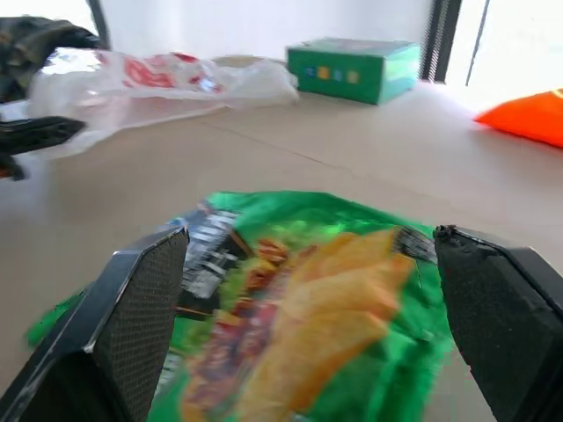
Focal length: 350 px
camera depth of the spot at (358, 304) (cm): 13.7
the spot at (180, 247) observed depth (cm): 9.8
the spot at (467, 359) / the spot at (298, 62) distance (cm): 51.3
